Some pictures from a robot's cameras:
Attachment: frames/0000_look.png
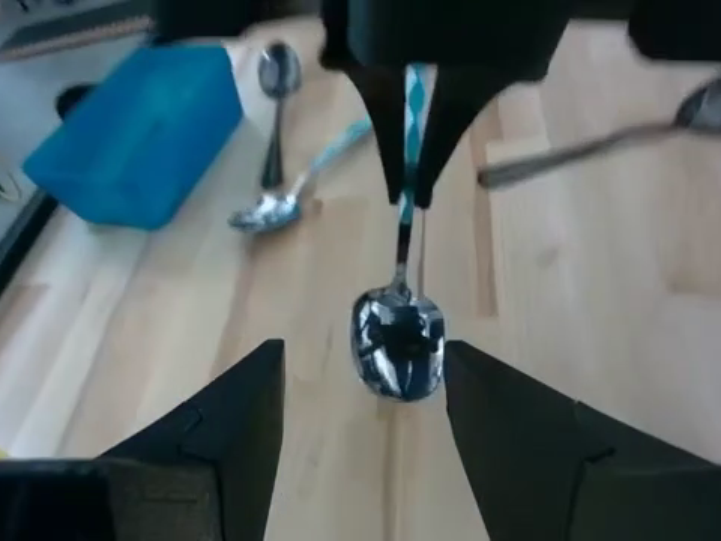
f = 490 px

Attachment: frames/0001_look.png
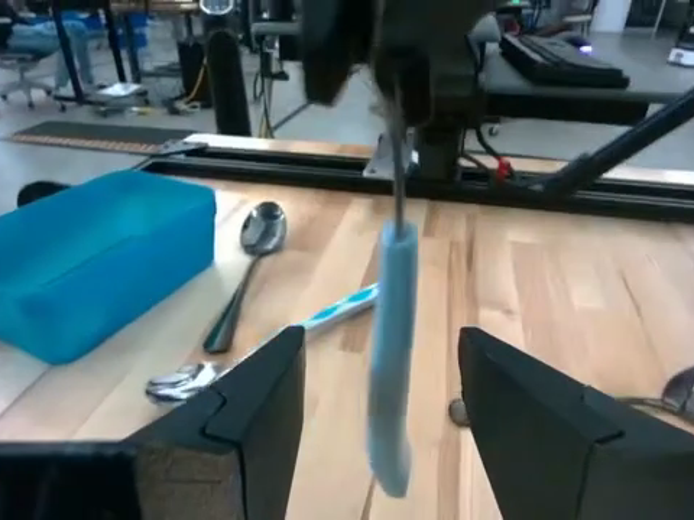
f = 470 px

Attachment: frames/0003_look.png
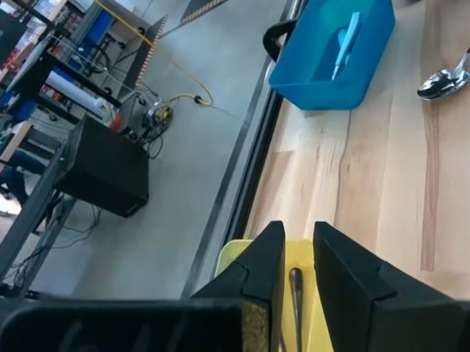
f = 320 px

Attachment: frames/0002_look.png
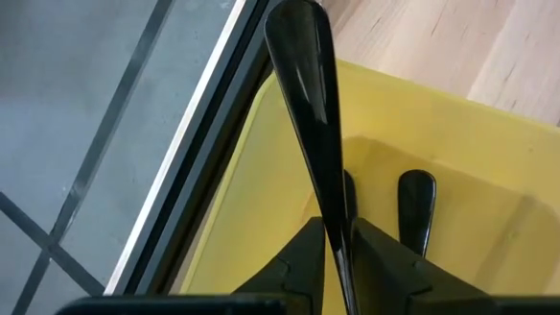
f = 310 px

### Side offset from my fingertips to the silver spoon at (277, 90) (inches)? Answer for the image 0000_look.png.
2.2 inches to the left

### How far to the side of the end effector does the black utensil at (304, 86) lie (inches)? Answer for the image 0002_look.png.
0.5 inches to the left

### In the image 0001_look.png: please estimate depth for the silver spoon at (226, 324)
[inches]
14.0 inches

